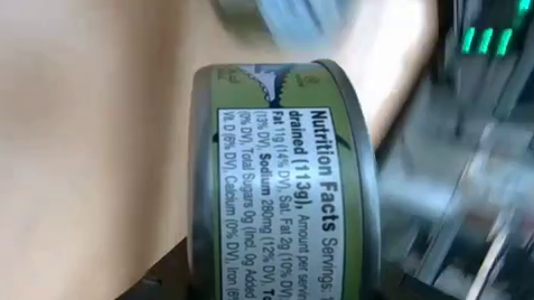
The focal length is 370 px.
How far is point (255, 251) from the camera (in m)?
0.069
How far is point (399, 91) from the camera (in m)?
0.477
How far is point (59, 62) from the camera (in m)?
0.182
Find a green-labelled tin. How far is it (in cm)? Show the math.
Location: (284, 238)
Edge pixels: (191, 220), (378, 217)
Size in the image = sqrt((378 - 191)^2 + (220 - 217)^2) = 187 px
Actual size: about 3.6 cm
Distance = focal length * actual size / size in the image = 370 * 3.6 / 187 = 7.1 cm
